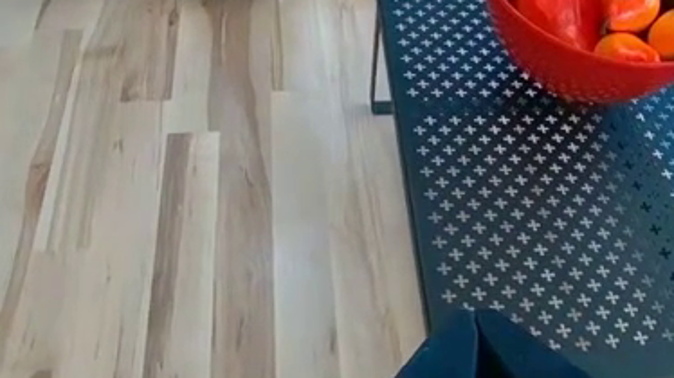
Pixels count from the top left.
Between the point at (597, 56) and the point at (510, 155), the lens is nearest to the point at (597, 56).
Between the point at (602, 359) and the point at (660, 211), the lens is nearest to the point at (602, 359).
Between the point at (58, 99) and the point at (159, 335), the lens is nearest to the point at (159, 335).
